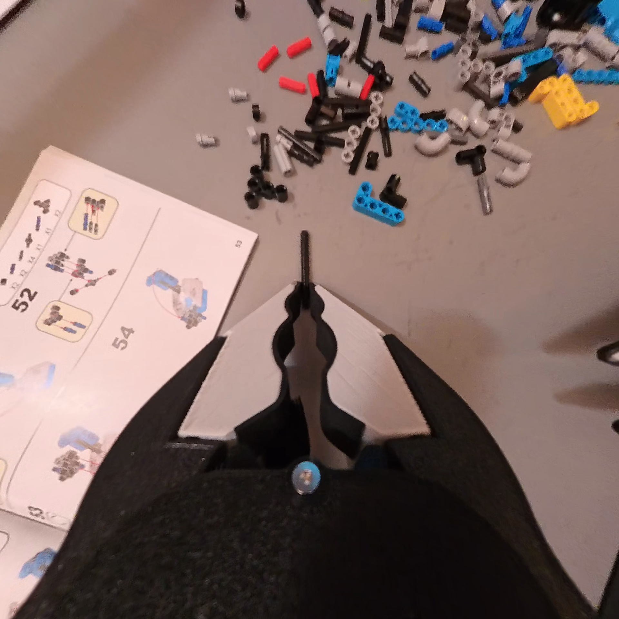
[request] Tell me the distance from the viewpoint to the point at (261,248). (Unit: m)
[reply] Roughly 0.155 meters from the viewpoint.
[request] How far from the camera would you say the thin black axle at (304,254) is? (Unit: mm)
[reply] Maybe 153 millimeters.
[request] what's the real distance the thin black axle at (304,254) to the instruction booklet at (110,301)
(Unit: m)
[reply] Just about 0.110 meters.
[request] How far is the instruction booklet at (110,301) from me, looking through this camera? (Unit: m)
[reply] Its depth is about 0.142 meters.
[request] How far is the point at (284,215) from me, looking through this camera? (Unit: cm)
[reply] Around 15.7 centimeters.
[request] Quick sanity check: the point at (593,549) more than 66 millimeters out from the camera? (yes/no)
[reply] yes
